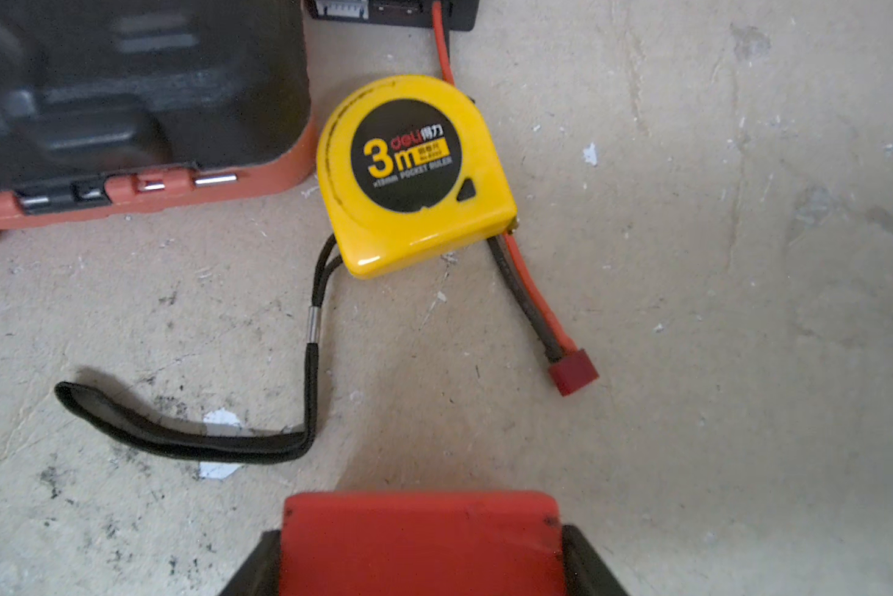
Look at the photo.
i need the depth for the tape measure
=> The camera's distance to the tape measure comes out to 12.8 cm.
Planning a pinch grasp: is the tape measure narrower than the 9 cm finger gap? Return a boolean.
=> true
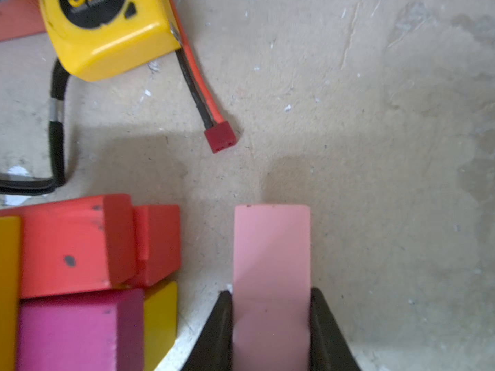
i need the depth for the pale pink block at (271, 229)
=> The camera's distance to the pale pink block at (271, 229) comes out to 8.7 cm.
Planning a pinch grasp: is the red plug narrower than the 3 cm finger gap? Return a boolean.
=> true
